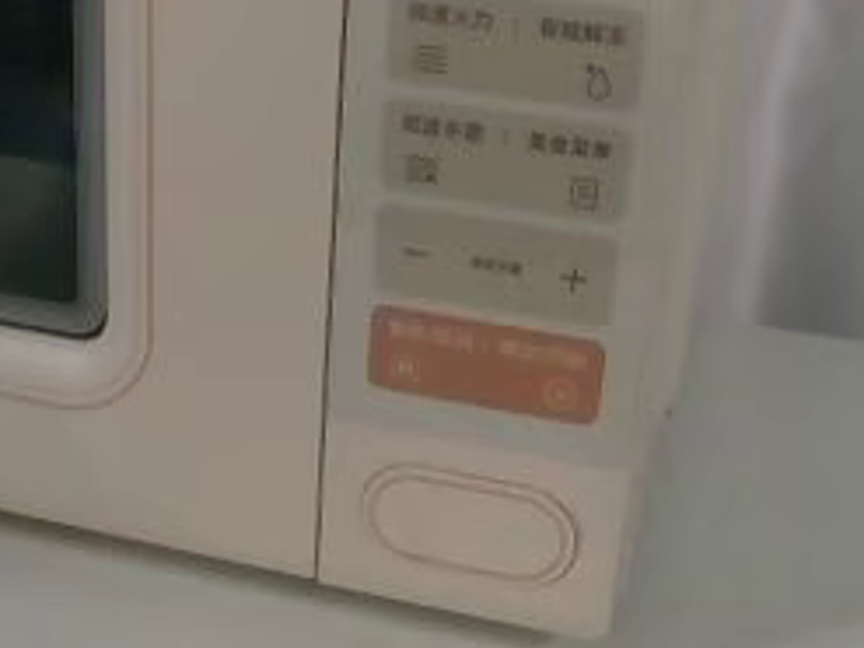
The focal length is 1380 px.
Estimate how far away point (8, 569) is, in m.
0.397
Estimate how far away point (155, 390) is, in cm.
37.3
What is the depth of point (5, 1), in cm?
34.8
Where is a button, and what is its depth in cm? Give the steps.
Location: (470, 523)
Opposite edges: (366, 502), (576, 544)
Span in pixels = sqrt((576 - 366)^2 + (544 - 502)^2) = 214 px
Actual span: about 5.6 cm
Depth = focal length * actual span / span in pixels = 1380 * 5.6 / 214 = 36.1 cm
